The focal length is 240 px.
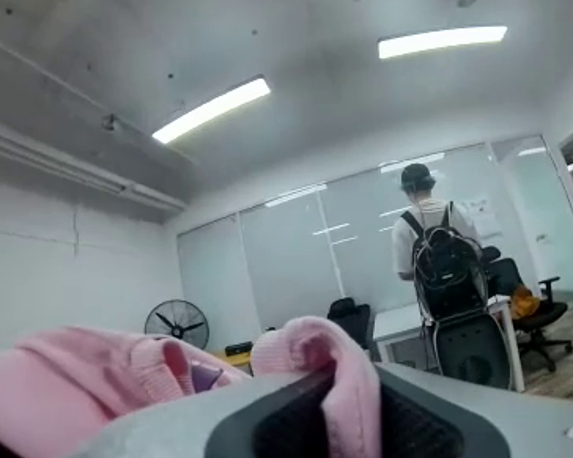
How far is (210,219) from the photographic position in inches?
139.26

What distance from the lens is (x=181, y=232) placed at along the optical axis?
3.714 m

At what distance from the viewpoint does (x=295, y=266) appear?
2.881 metres

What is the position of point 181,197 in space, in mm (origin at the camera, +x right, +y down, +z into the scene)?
(-1690, -508, 3879)

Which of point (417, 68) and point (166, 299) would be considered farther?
point (166, 299)

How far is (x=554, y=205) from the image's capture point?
1.787 meters

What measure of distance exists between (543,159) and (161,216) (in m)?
5.700

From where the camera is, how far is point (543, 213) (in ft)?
6.065

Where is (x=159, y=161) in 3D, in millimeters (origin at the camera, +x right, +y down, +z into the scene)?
(-2018, -1058, 3706)

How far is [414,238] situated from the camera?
3.759 feet

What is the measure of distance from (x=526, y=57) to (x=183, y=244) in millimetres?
5768

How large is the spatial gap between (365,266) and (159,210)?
3299 millimetres

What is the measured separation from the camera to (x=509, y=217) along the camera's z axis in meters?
1.995

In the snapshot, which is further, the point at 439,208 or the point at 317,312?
the point at 317,312

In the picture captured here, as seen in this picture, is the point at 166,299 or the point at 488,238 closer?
the point at 488,238

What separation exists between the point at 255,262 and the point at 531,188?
3.727 metres

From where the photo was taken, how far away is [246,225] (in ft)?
10.744

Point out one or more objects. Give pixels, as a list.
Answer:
- pink cloth [350, 441]
